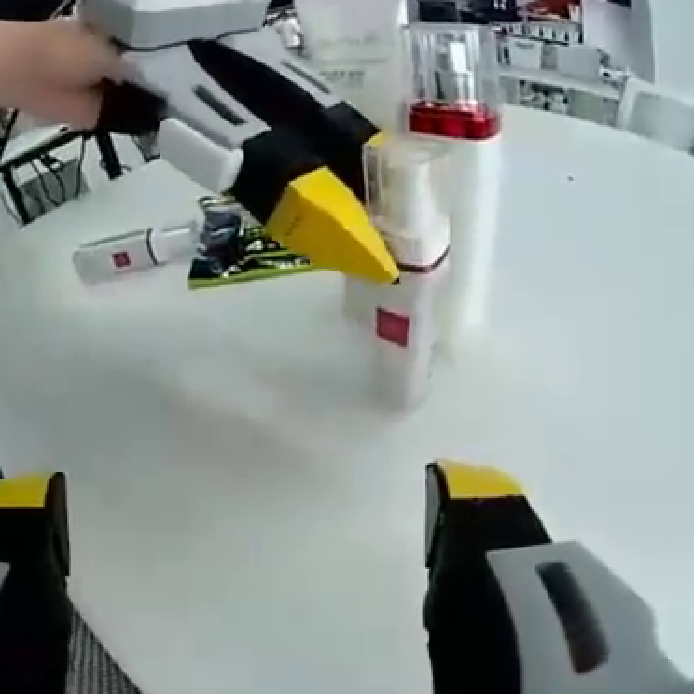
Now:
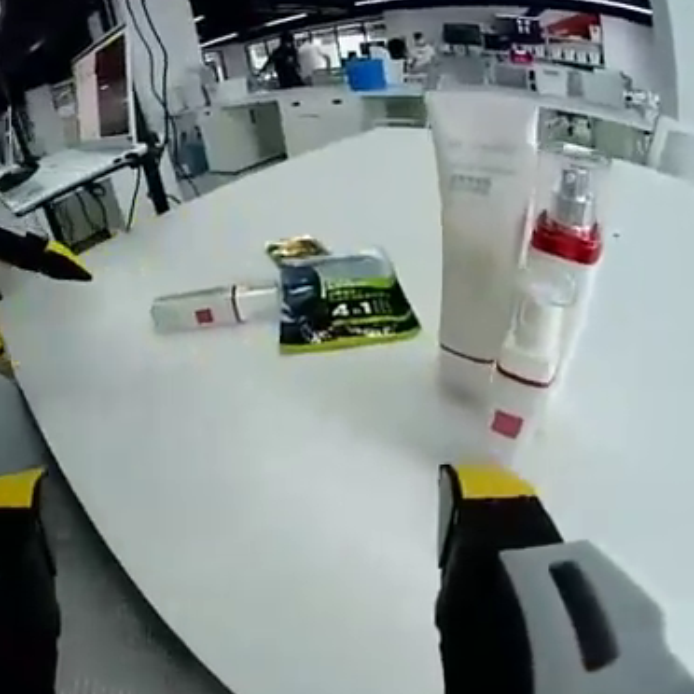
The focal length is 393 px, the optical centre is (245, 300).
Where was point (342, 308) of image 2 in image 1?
[257, 244]
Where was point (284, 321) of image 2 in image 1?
[197, 259]
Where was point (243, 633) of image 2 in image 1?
[102, 564]
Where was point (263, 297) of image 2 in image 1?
[179, 237]
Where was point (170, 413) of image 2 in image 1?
[76, 348]
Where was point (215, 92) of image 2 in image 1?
hidden
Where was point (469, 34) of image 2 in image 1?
[445, 12]
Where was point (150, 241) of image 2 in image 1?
[94, 203]
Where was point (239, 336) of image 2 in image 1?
[154, 278]
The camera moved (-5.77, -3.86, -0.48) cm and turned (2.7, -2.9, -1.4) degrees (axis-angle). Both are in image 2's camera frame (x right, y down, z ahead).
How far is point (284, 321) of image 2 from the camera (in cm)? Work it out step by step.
Same point in image 1: (197, 259)
Lens distortion: small
Corrected for the turn = (197, 259) rotated by (-2.7, 2.9, 1.4) degrees = (218, 277)
Shift in x = 218 - 284 = -66 px
Pixels from centre = 218 - 245 = -27 px
Depth = (focal length * move right - pixels from centre * move ahead) / shift = (393 * (-5.77) - (-27) * (-0.48)) / (-66) = (-2267.61 - 12.96) / (-66) = -2280.57 / (-66) = 34.6 cm
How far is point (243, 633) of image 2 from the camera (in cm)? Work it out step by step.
Same point in image 1: (102, 564)
Lens distortion: too large to triangulate
Depth ~ 13.7 cm
